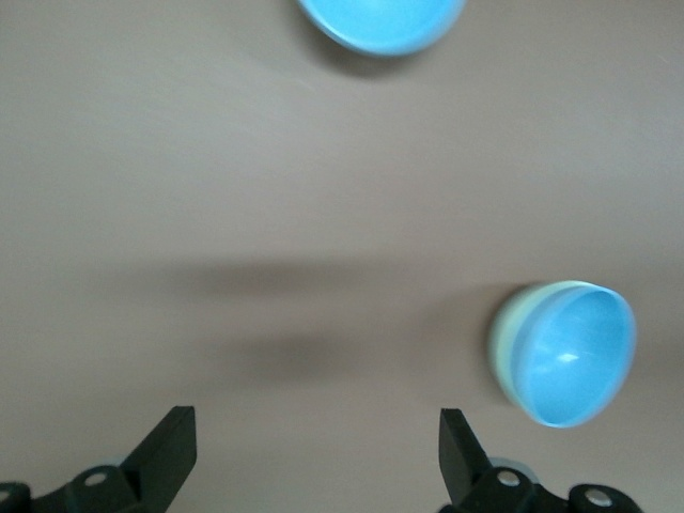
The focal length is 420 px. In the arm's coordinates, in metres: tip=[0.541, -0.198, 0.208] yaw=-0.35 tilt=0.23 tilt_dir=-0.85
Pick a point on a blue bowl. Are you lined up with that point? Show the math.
Blue bowl: pixel (376, 27)
Where the gripper would land: (284, 284)
Error right in the picture ~ 0.084 m
Error up in the picture ~ 0.214 m
Picture right, in the arm's axes = (cos(yaw), sin(yaw)) = (cos(-0.35), sin(-0.35)) = (0.939, -0.343)
Picture up, in the arm's axes = (-sin(yaw), cos(yaw)) = (0.343, 0.939)
Move = error right * picture right + error up * picture up = 0.084 * (0.939, -0.343) + 0.214 * (0.343, 0.939) = (0.152, 0.172) m
New position = tip + move = (0.541, -0.198) + (0.152, 0.172) = (0.693, -0.026) m
Length of the move = sqrt(0.152**2 + 0.172**2) = 0.230 m
Lined up (within 0.02 m)? 0.230 >= 0.02, so no
